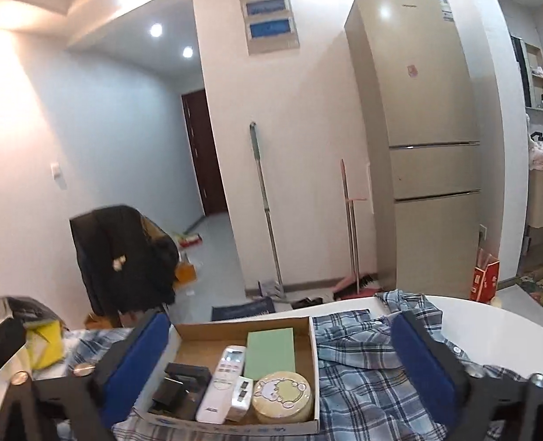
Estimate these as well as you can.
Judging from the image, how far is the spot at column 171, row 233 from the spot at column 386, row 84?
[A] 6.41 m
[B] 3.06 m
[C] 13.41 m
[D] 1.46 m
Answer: [B] 3.06 m
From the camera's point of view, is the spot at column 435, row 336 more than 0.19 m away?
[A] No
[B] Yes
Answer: [B] Yes
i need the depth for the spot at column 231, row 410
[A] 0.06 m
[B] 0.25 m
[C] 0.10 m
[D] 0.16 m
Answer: [B] 0.25 m
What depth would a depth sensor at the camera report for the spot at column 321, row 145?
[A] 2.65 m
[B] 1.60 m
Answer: [B] 1.60 m
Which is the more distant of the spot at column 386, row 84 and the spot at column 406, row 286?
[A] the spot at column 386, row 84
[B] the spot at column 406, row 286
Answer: [B] the spot at column 406, row 286
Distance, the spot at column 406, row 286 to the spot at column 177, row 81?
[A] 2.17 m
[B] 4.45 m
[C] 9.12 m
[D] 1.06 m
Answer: [B] 4.45 m
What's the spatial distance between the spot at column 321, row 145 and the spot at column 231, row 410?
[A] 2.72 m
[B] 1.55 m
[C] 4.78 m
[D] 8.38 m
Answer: [B] 1.55 m
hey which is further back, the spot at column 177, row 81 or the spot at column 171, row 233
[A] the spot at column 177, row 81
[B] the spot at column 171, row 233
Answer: [A] the spot at column 177, row 81
